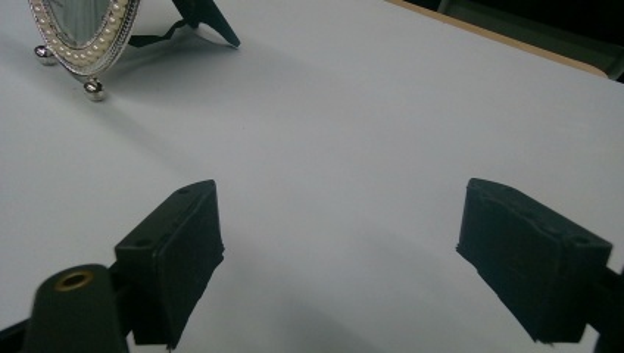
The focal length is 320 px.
How far away from the viewer does the point at (x=495, y=308) sit?
Answer: Around 5.7 in.
How much distance lies between the point at (x=495, y=308) and the point at (x=295, y=87), point to point?
Answer: Best guess: 7.4 in.
Along the viewing direction, how far away is the point at (x=595, y=133)?
Answer: About 10.9 in from the camera.
